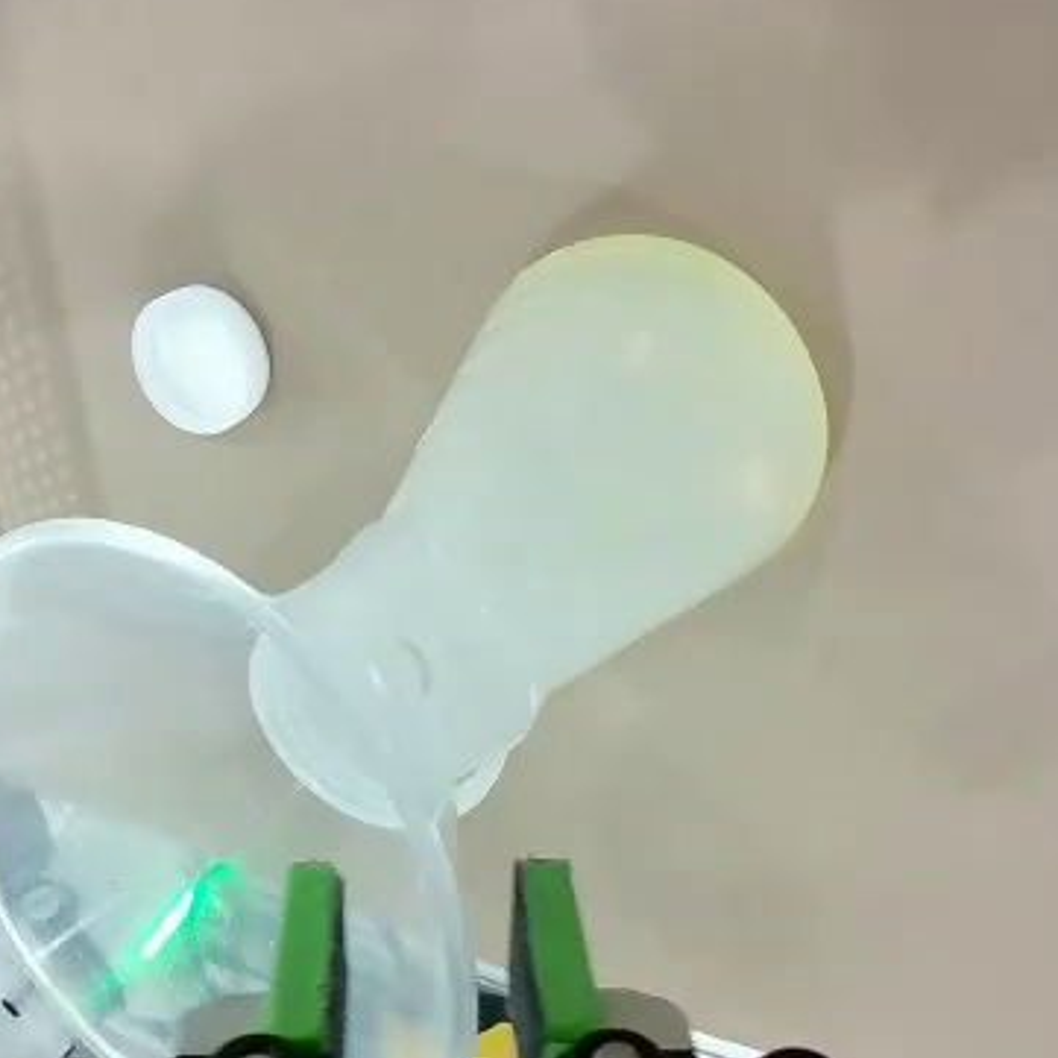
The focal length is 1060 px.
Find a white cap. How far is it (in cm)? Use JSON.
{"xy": [200, 359], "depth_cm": 36.6}
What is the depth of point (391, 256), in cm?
31.3
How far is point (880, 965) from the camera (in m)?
0.356
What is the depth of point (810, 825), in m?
0.342
